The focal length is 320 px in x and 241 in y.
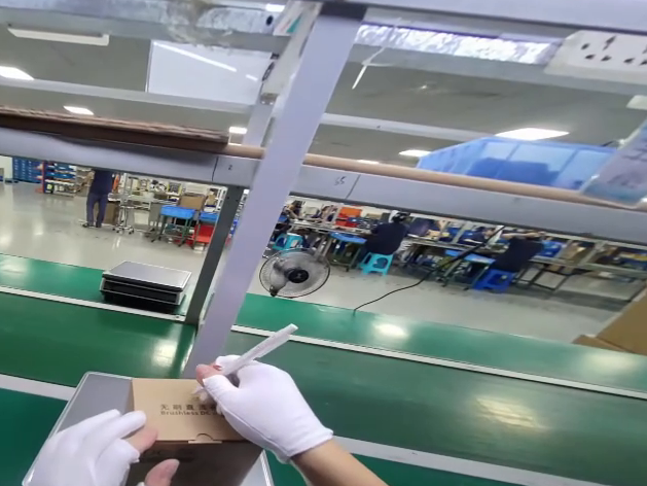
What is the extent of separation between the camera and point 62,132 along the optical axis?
13.44 inches

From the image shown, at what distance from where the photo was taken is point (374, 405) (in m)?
0.831

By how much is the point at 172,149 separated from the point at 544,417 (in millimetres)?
1159

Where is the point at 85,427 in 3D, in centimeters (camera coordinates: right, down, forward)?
(-17.6, 20.1, 19.0)

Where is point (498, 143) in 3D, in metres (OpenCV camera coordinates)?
(0.181, -0.146, 0.560)

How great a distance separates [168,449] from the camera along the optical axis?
0.729 feet

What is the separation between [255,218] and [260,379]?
0.807 ft

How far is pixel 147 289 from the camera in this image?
0.871 metres

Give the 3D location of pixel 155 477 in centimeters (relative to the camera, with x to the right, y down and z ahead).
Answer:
(-10.9, 23.6, 18.9)

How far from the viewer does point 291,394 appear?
27.6 centimetres

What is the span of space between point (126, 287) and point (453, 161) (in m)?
0.811

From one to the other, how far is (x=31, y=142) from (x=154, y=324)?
2.437 feet

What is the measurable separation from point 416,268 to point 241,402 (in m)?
9.075

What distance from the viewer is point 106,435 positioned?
185 millimetres

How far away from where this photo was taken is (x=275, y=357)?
2.780 feet

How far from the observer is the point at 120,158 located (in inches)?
14.84

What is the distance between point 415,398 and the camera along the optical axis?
905 millimetres
